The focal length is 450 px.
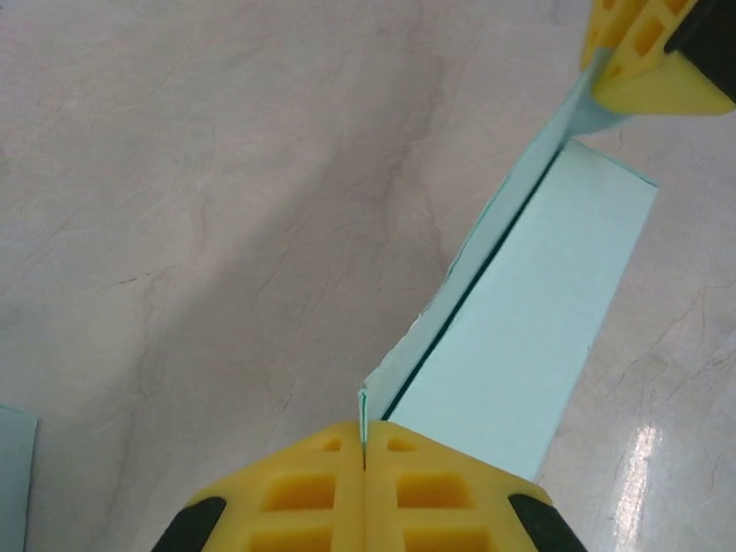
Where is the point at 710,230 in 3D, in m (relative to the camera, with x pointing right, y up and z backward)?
(0.230, 0.031, -0.295)

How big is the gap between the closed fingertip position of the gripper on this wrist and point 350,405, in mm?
142

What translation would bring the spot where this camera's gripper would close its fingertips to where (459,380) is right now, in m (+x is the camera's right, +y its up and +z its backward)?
(0.025, 0.009, -0.024)

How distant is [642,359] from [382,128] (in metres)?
0.219

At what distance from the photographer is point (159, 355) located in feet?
0.775

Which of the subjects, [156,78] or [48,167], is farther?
[156,78]

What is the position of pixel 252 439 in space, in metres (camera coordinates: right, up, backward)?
(-0.053, -0.079, -0.220)

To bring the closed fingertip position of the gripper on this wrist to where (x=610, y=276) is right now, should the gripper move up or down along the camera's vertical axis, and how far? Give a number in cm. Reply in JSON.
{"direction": "up", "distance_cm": 3.5}

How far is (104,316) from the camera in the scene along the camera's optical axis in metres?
0.244

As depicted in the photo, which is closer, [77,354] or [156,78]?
[77,354]

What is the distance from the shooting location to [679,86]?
134mm

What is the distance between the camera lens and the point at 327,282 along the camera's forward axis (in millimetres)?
262

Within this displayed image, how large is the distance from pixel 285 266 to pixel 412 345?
16.9cm

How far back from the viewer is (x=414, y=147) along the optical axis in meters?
0.313

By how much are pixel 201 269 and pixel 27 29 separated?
0.263 metres

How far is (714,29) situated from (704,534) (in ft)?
0.723

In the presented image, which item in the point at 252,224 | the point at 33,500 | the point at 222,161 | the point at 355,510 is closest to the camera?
the point at 355,510

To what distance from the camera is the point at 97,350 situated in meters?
0.236

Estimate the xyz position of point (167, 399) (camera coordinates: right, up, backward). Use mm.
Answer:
(-98, -62, -227)

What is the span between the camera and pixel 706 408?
0.787 feet

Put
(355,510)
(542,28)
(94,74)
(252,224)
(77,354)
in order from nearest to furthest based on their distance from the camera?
(355,510) < (77,354) < (252,224) < (94,74) < (542,28)

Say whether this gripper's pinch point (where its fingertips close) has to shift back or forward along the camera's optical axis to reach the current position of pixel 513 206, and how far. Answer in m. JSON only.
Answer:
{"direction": "forward", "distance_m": 0.047}

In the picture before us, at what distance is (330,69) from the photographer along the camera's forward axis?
1.128 ft

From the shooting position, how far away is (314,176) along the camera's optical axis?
0.296 m

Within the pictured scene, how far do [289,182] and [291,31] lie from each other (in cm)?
15.4

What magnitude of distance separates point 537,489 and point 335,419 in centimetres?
17.2

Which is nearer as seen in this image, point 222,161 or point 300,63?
point 222,161
